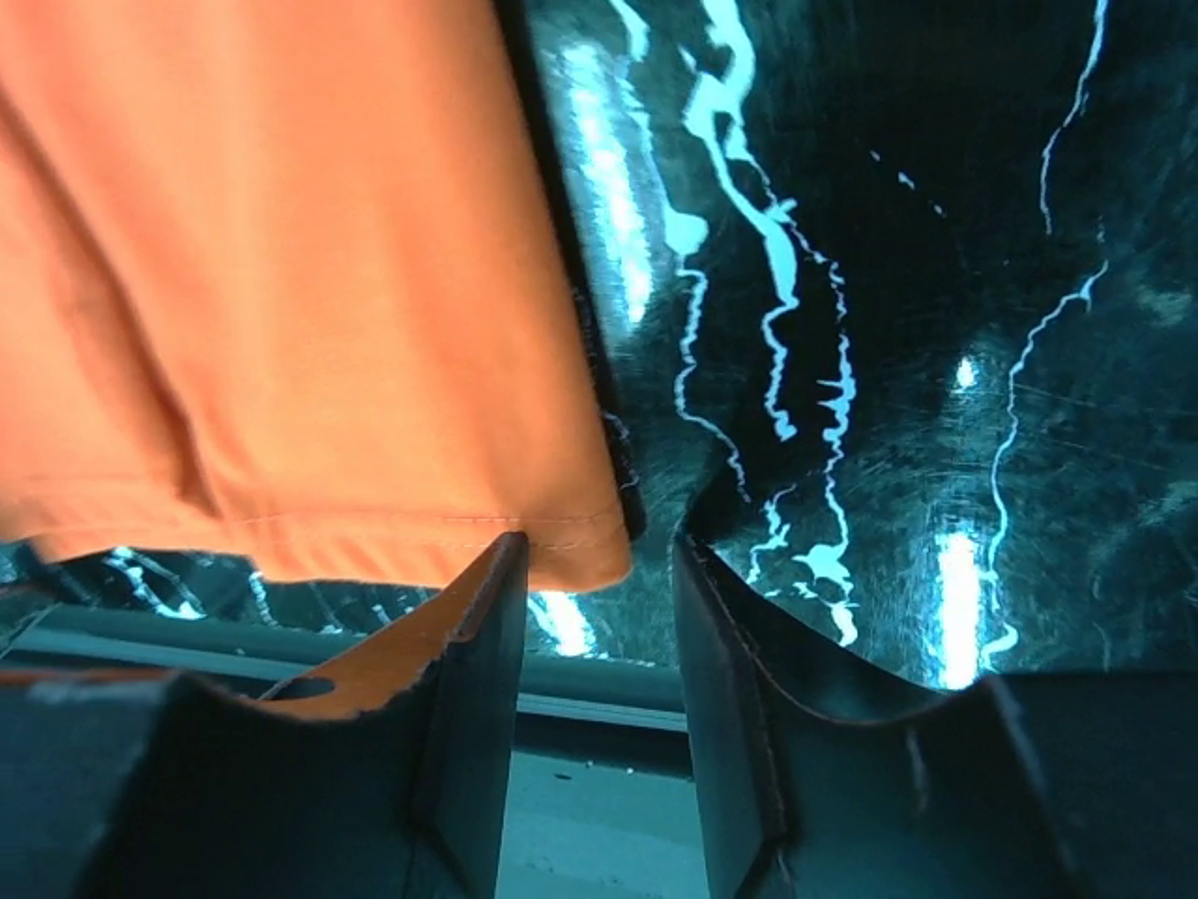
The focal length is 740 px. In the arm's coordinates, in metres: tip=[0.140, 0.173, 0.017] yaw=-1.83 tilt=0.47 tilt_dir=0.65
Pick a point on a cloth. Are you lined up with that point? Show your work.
Cloth: at (292, 341)
Where the gripper would land: (597, 552)
Error right in the image ≈ -0.064 m
Error up in the image ≈ 0.038 m
Image right, in the arm's axes = (cos(yaw), sin(yaw)) = (cos(-1.83), sin(-1.83)) = (-0.256, -0.967)
Image up, in the arm's axes = (-sin(yaw), cos(yaw)) = (0.967, -0.256)
Move = error right · image right + error up · image up = -0.064 · (-0.256, -0.967) + 0.038 · (0.967, -0.256) = (0.053, 0.052) m
New position = tip + move = (0.140, 0.173) + (0.053, 0.052) = (0.193, 0.225) m
Distance to move = √(0.053² + 0.052²) = 0.074 m
Lined up (within 0.02 m)? 0.074 ≥ 0.02, so no
